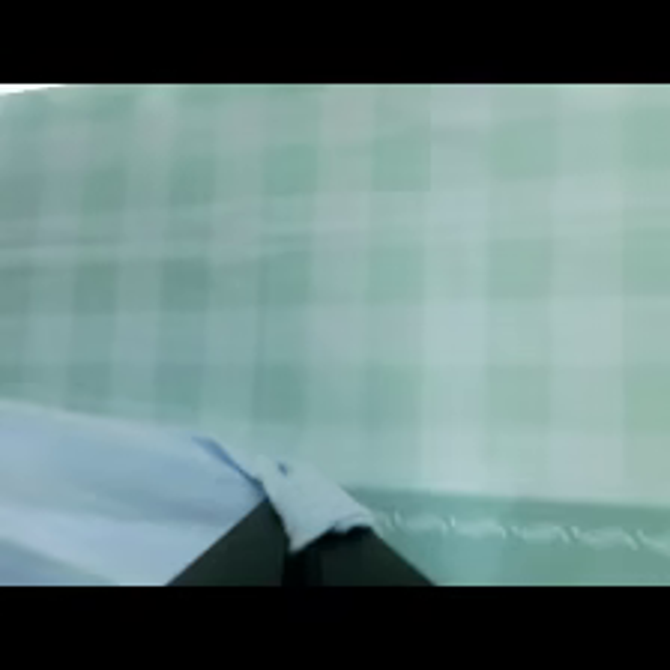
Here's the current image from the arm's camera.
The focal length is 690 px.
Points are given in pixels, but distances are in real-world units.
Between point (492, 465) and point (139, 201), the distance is thirty-three centimetres.
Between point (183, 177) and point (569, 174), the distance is twenty-eight centimetres.
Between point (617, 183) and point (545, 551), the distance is twenty-three centimetres.
